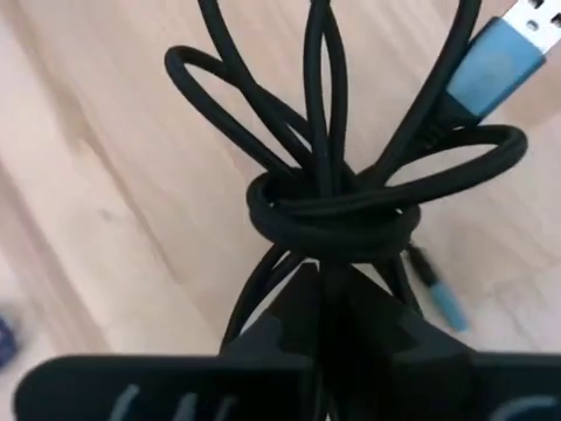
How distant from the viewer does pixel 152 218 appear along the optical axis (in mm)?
158

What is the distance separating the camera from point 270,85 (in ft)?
0.47

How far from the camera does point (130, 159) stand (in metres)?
0.16

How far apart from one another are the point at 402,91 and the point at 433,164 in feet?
0.09

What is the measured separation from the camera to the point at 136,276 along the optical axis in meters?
0.16

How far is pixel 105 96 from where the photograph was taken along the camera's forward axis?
15.7 centimetres

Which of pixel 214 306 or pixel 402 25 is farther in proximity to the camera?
pixel 214 306

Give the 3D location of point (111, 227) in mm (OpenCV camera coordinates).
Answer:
(-73, 7, 162)

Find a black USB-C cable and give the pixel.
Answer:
(341, 186)

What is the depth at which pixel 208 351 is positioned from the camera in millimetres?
158

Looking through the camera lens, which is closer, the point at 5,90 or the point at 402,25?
the point at 402,25

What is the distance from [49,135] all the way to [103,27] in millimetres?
52

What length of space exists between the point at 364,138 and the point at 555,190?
0.222 ft

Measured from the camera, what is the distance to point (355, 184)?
0.10 metres

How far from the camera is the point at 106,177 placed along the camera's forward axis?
160 mm

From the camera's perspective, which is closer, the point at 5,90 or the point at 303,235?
the point at 303,235

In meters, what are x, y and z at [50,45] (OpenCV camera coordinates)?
(-0.098, -0.071, 0.160)

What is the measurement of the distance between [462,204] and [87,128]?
15.3 centimetres
